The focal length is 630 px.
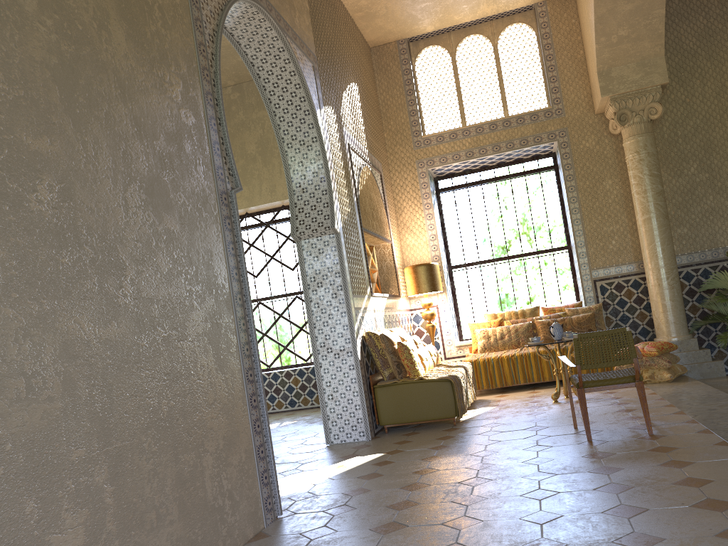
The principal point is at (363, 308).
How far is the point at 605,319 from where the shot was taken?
1311 cm

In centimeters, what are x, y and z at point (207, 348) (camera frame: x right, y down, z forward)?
(-128, 32, 512)

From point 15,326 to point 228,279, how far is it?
2.52m

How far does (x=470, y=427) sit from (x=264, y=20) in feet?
20.2

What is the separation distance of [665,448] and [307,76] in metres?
6.74

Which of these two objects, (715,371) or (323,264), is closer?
(323,264)

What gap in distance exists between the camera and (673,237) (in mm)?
12772

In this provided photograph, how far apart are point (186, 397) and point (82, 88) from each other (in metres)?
2.25

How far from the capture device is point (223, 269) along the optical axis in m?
5.62

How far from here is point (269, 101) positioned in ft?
29.9

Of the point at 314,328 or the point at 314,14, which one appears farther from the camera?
the point at 314,14

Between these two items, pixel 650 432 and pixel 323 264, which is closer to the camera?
pixel 650 432

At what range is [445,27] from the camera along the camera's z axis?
1393 cm

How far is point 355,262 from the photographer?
1003cm

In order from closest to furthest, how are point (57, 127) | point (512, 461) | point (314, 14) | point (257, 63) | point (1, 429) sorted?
point (1, 429)
point (57, 127)
point (512, 461)
point (257, 63)
point (314, 14)

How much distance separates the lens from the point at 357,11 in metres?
12.7

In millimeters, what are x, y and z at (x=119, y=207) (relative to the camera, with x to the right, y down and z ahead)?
(-1662, -682, 4284)

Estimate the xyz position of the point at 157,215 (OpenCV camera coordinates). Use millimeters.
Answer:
(-1549, -693, 4720)

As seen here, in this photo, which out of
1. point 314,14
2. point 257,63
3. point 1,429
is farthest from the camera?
point 314,14

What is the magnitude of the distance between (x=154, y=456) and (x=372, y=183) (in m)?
8.88

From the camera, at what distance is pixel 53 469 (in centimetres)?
335

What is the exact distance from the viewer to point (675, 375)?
415 inches

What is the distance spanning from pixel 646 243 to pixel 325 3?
24.4 ft
